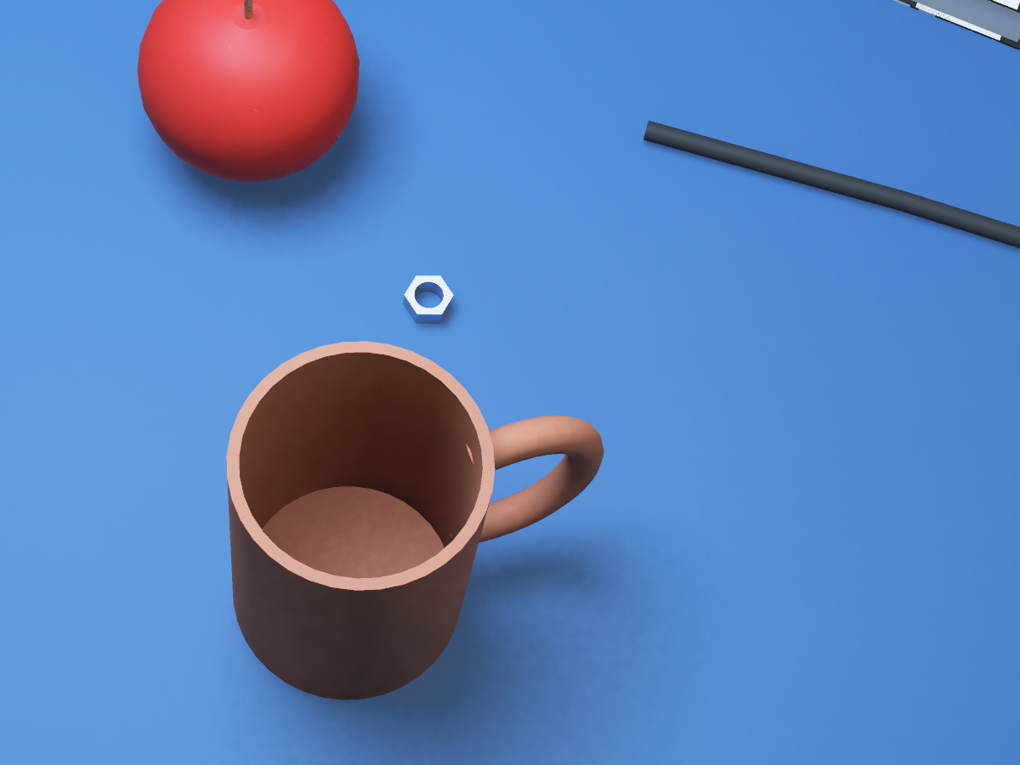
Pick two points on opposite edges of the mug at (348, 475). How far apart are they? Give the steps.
Actual size ≈ 7.4 cm
Endpoints: (252, 392), (468, 580)
Apparent size = √((468 - 252)² + (580 - 392)²) = 286 px
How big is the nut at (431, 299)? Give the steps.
Actual size ≈ 1.5 cm
Endpoints: (404, 299), (452, 299)
Apparent size = 452 - 404 = 48 px
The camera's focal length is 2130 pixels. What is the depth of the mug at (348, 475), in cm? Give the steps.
Distance from the camera = focal length × actual size / apparent size = 2130 × 7.4 / 286 = 55.1 cm
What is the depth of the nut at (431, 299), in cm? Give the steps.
Distance from the camera = focal length × actual size / apparent size = 2130 × 1.5 / 48 = 66.6 cm
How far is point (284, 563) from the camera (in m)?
0.504
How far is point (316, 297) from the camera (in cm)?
64.0
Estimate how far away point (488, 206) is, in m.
0.659
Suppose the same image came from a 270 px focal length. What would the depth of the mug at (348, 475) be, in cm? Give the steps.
Distance from the camera = focal length × actual size / apparent size = 270 × 7.4 / 286 = 7.0 cm
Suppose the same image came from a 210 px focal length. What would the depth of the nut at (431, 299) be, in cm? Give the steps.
Distance from the camera = focal length × actual size / apparent size = 210 × 1.5 / 48 = 6.6 cm
